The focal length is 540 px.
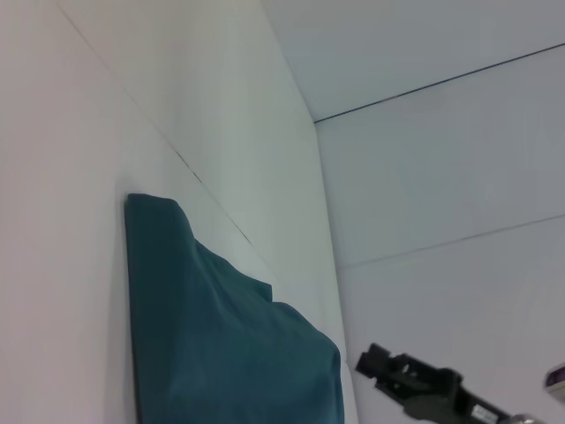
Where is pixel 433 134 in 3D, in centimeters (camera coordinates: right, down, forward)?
(32.7, -16.7, 112.2)

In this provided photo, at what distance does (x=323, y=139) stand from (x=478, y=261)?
0.451 meters

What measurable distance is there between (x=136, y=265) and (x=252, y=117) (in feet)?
1.414

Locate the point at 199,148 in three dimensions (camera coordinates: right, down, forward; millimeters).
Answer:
(-74, -63, 515)

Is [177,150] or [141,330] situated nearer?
[141,330]

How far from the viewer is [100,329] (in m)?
0.298

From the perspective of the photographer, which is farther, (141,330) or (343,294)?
(343,294)

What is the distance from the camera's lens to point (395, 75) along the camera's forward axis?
1.157m

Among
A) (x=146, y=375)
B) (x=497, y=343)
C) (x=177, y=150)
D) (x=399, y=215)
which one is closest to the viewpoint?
(x=146, y=375)

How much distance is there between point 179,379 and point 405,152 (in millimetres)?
875

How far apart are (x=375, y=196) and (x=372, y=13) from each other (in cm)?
35.2

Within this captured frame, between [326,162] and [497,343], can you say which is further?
[326,162]

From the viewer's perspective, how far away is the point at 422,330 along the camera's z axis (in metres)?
0.915

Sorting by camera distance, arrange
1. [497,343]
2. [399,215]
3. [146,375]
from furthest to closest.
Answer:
[399,215]
[497,343]
[146,375]

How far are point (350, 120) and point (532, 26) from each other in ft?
1.327

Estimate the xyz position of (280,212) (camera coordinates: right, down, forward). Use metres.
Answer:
(0.005, -0.004, 0.751)

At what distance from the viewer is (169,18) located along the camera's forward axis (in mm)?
535

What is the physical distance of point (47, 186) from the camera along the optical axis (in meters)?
0.288

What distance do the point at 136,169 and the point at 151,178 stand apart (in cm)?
2.1

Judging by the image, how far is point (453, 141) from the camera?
3.600 feet

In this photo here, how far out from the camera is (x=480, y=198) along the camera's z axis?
1014mm

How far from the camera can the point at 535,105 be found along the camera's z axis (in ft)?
3.531

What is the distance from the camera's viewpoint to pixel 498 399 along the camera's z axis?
0.815 metres
